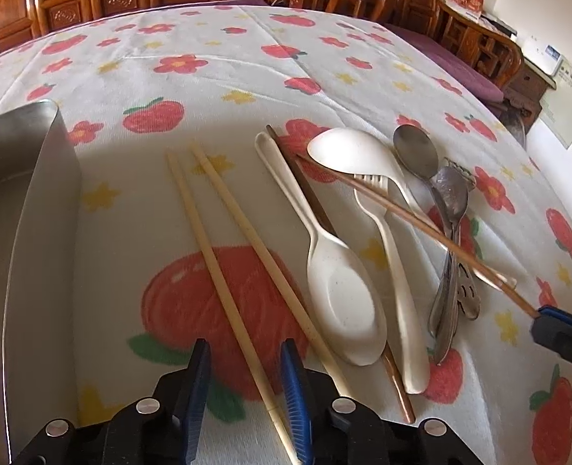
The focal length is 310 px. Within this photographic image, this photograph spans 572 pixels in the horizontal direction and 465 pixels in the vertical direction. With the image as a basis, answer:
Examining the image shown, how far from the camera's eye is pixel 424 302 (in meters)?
0.156

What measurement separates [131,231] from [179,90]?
0.506ft

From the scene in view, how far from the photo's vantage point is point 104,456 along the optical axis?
0.046 meters

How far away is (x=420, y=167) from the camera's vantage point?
0.218 m

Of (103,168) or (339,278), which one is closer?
(339,278)

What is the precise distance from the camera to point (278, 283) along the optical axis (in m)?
0.145

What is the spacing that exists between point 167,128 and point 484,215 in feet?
0.841

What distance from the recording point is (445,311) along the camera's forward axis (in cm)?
15.1

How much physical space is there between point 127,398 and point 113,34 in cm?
48.7

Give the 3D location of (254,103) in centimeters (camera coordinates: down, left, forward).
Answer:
(-10.8, 2.4, 23.9)

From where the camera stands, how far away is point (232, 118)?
221 millimetres

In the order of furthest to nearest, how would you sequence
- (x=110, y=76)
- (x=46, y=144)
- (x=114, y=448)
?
(x=110, y=76)
(x=46, y=144)
(x=114, y=448)

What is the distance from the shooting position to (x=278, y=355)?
0.126 m

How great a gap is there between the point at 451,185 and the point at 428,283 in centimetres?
7.9

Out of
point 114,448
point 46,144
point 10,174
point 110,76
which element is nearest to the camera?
point 114,448

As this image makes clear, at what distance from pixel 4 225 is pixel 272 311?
176 millimetres

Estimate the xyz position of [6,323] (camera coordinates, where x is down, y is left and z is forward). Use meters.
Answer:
(0.025, 0.083, 0.060)

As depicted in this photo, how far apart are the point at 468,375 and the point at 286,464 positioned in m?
0.110

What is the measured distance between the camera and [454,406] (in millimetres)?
124

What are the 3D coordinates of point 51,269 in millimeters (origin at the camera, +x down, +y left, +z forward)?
(13, 100, 103)

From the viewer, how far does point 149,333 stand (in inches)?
4.73

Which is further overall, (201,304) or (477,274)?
(477,274)

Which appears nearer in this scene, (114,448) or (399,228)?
(114,448)
